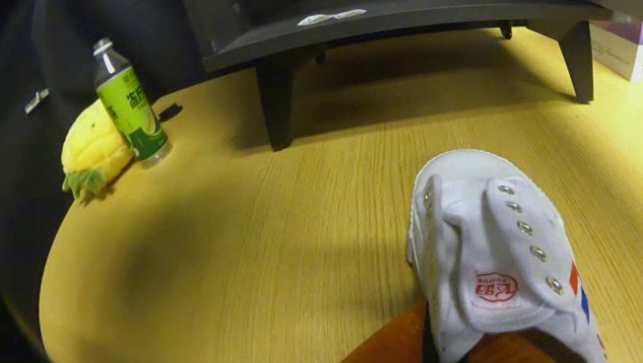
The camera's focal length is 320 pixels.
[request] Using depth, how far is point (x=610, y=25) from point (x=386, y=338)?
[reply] Just about 47.8 cm.
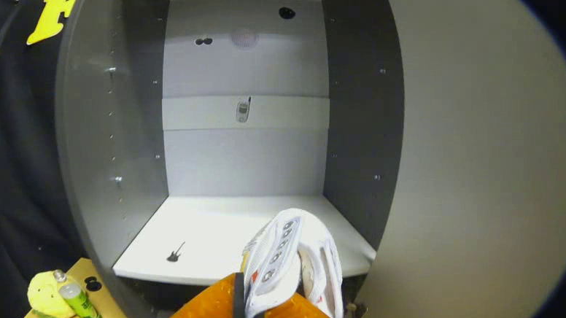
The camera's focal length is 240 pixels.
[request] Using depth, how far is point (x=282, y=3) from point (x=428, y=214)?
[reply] Just about 53.1 cm.
